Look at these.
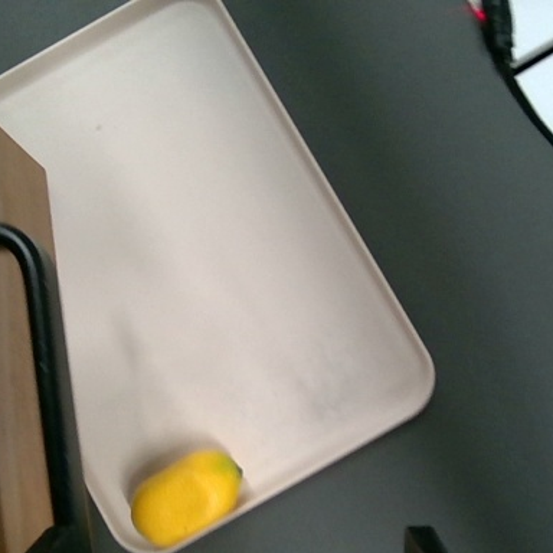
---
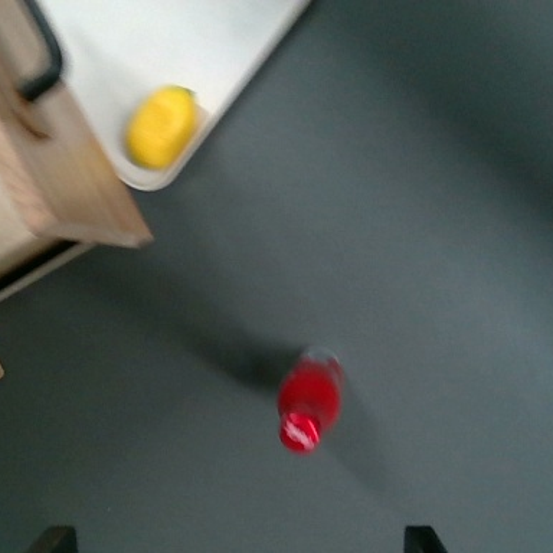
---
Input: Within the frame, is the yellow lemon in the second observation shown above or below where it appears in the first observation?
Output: above
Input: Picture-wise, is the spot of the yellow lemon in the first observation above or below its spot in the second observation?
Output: below
